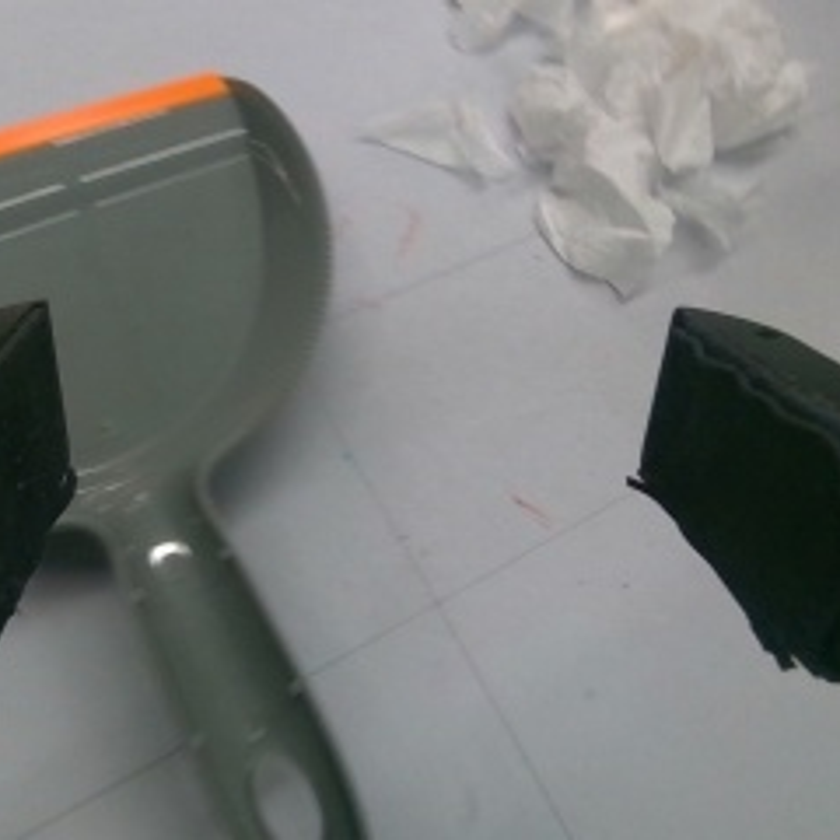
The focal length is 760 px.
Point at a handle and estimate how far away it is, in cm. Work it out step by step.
Position in the image: (257, 740)
Edges: (177, 697), (283, 650)
Span in pixels = √((283 − 177)² + (697 − 650)²) = 116 px
True span ≈ 2.5 cm
Depth = focal length × true span / span in pixels = 760 × 2.5 / 116 = 16.4 cm
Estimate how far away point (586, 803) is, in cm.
19.6
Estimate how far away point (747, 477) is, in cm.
8.4
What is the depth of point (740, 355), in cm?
8.6
